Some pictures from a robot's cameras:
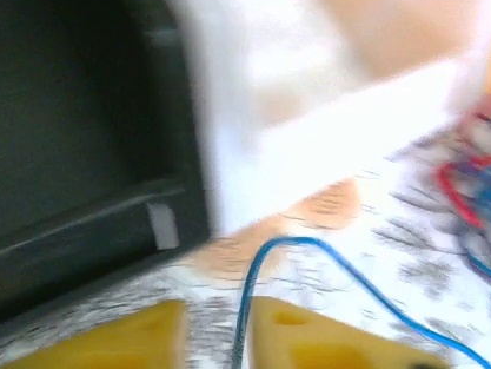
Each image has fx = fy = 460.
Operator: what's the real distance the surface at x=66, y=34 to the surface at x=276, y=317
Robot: Approximately 5.5 inches
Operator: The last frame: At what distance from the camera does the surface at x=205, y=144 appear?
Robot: Approximately 4.5 inches
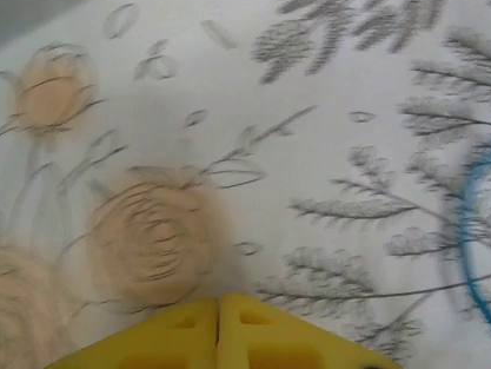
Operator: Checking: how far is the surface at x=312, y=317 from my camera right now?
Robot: Approximately 3.9 inches
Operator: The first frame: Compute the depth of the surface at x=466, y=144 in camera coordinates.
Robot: Approximately 8.5 inches
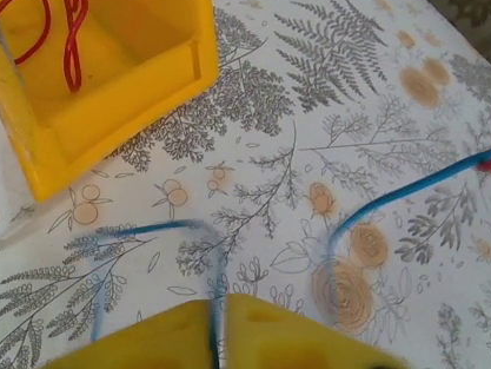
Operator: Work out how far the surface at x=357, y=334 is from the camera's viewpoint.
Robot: Approximately 9.9 inches
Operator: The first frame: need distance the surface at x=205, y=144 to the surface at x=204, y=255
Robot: Approximately 2.4 inches
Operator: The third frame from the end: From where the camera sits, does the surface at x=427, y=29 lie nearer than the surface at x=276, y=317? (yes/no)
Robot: No
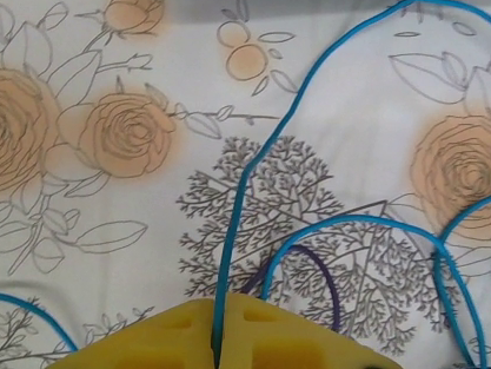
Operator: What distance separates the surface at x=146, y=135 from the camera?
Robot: Approximately 5.3 inches
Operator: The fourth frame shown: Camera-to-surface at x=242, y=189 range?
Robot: Approximately 5.3 inches
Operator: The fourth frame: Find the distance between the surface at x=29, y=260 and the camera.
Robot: Approximately 5.1 inches
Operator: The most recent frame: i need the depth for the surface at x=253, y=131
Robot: Approximately 5.5 inches
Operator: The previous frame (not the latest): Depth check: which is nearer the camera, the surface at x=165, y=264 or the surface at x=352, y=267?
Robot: The surface at x=165, y=264
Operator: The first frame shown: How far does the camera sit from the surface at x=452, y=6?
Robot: Approximately 6.7 inches
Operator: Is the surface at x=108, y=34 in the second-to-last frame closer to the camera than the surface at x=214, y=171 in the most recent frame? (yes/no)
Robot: No
